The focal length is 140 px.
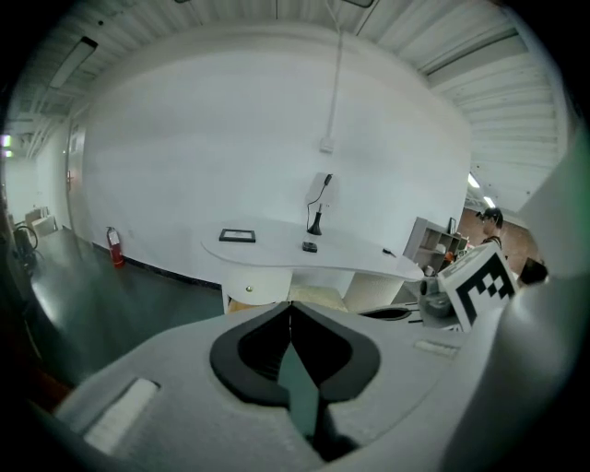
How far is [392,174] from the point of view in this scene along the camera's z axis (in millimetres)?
937

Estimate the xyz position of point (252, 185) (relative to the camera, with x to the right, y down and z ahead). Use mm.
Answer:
(-283, -340, 922)

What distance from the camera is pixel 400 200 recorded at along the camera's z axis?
3.308 ft

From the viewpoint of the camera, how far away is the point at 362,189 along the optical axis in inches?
38.13

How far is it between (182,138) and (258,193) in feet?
2.478

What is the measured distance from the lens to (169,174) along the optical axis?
83.5 cm

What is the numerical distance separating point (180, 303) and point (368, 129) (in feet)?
6.792

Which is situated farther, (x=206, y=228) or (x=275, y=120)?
(x=206, y=228)

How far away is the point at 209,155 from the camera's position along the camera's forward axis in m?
0.828

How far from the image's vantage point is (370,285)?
0.676 m

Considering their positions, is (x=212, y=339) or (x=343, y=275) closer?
(x=212, y=339)

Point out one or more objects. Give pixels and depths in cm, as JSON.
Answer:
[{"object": "desk", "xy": [276, 253], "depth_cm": 54.9}]

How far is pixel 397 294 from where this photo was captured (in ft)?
3.776

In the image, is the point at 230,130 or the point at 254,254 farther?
the point at 230,130

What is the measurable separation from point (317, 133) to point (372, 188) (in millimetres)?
584

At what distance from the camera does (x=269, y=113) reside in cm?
76.6

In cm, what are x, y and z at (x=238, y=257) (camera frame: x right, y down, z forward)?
(-18.8, 8.1, 46.1)

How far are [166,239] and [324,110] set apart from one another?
1.657m
